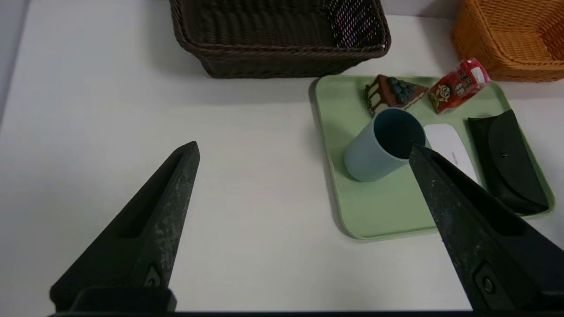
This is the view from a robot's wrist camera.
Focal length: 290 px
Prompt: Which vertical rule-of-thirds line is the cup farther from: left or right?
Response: left

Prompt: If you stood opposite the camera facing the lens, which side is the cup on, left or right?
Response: left

